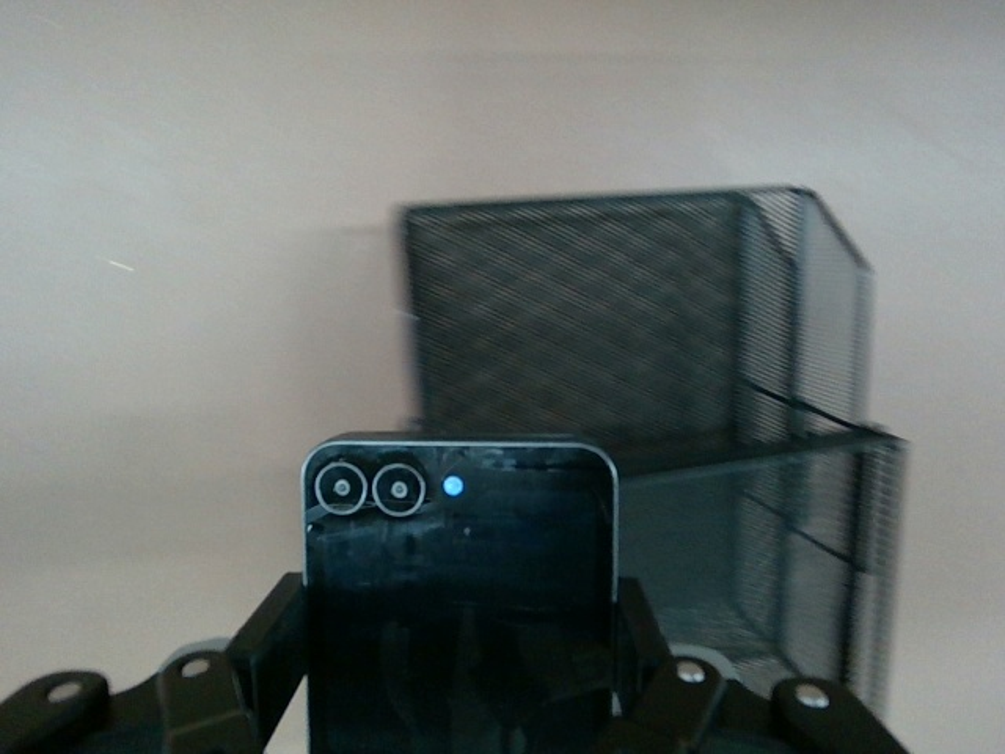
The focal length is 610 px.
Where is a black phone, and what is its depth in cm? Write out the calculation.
Position in the image: (462, 580)
Opposite edges: (308, 593), (616, 593)
Span in pixels = 616 - 308 = 308 px
Actual span ≈ 7.3 cm
Depth = focal length × actual span / span in pixels = 610 × 7.3 / 308 = 14.5 cm
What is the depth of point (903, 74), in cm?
43.2
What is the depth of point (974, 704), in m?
0.572
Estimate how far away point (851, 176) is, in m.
0.440
